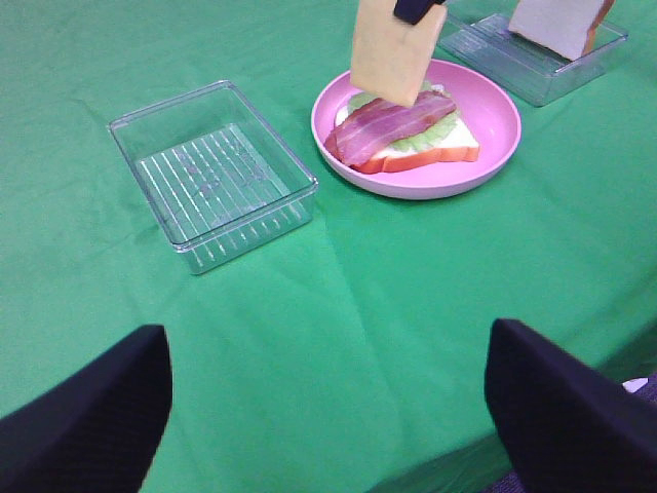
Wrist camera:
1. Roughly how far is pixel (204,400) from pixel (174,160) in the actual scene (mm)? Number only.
265
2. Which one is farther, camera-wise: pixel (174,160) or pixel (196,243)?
pixel (174,160)
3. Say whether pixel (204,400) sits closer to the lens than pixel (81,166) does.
Yes
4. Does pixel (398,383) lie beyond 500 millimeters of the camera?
No
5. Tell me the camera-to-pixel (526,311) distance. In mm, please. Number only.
405
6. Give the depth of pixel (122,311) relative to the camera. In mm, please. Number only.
417
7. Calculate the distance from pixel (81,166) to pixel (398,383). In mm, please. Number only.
389
